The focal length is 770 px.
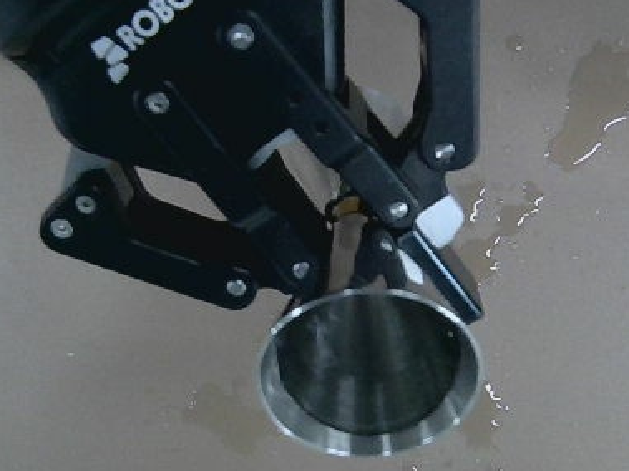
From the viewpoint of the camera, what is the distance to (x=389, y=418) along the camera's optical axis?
0.177 meters

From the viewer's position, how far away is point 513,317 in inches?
15.84

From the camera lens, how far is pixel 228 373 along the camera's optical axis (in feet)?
1.382

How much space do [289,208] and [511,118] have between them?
0.656 ft

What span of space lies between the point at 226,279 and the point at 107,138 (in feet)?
0.162

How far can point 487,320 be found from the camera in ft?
1.325

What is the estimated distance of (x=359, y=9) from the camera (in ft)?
1.202

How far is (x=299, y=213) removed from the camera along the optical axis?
214 millimetres

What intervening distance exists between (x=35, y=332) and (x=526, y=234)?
0.268 meters

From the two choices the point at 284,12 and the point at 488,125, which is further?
the point at 488,125

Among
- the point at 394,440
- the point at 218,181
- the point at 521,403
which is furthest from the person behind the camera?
the point at 521,403

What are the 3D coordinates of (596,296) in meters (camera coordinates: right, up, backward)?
(0.147, -0.032, -0.396)

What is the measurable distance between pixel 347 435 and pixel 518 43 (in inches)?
9.83

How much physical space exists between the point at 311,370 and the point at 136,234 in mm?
66

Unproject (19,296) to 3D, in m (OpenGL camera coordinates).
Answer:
(-0.159, -0.033, -0.416)

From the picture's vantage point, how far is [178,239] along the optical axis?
21.7 cm

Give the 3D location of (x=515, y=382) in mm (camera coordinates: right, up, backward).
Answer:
(110, -80, -412)

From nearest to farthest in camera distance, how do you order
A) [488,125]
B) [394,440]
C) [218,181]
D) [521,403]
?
[394,440] → [218,181] → [488,125] → [521,403]

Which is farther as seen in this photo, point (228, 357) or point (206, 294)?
point (228, 357)

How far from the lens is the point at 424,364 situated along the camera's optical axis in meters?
0.175

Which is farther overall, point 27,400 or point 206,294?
point 27,400

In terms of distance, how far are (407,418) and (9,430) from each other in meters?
0.337

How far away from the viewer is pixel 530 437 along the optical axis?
421mm
